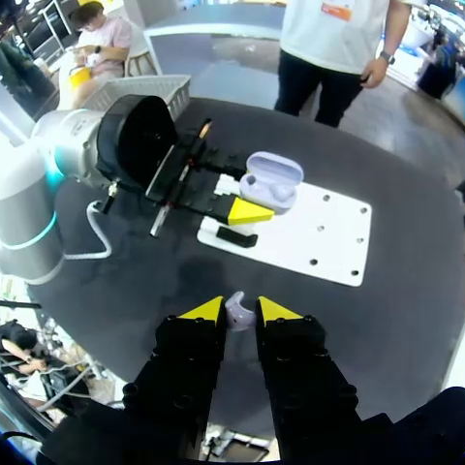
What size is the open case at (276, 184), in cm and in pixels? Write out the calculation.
Real size ~ 4.5 cm
Opposite edges: (246, 173), (296, 191)
Apparent size = sqrt((296 - 246)**2 + (191 - 173)**2) = 53 px
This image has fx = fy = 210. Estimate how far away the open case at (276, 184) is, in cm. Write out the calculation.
Depth = focal length * real size / apparent size = 210 * 4.5 / 53 = 17.8 cm
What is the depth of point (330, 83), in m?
0.60
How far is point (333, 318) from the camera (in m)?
0.30
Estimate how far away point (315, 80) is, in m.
0.63
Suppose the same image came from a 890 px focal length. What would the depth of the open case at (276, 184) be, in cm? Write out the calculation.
Depth = focal length * real size / apparent size = 890 * 4.5 / 53 = 75.6 cm
